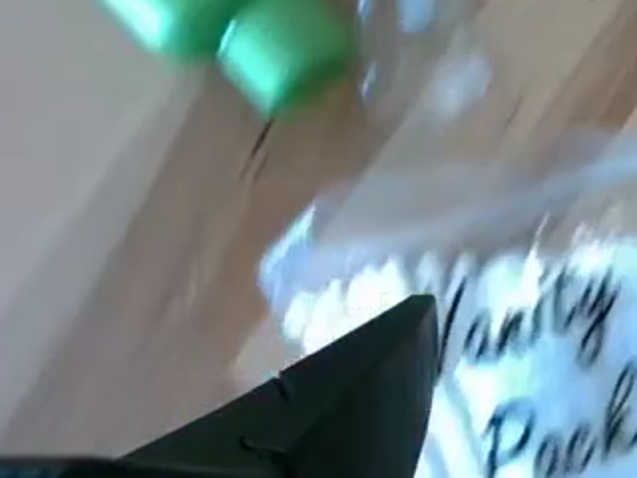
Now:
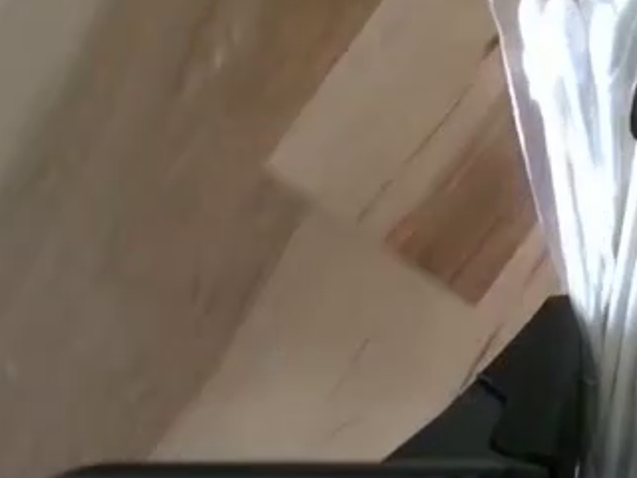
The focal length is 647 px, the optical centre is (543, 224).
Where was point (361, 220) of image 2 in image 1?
hidden
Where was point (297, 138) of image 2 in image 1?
[257, 360]
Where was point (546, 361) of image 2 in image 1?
on the gripper
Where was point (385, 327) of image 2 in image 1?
out of view
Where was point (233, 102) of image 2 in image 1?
[209, 337]
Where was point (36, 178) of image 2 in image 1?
[59, 404]
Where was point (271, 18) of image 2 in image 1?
[238, 274]
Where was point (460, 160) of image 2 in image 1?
hidden
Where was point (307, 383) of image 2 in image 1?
out of view
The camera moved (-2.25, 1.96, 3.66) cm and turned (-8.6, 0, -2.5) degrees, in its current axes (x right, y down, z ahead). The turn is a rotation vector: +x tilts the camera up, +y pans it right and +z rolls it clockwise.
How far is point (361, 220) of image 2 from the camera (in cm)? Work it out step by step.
Match in image 1: hidden, so can't triangulate
Estimated depth: about 10.9 cm
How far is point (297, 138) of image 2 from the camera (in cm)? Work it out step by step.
Match in image 1: (257, 360)
Lens distortion: small
Without the rotation = (257, 360) rotated by (8.6, 0, 2.5) degrees = (259, 249)
Disparity in y = 249 - 138 = 111 px
Pixels from centre = 249 - 224 = 25 px
Depth = (focal length * move down - pixels from centre * move ahead) / disparity = (647 * 1.96 - 25 * 3.66) / 111 = (1268.12 - 91.5) / 111 = 1176.62 / 111 = 10.6 cm
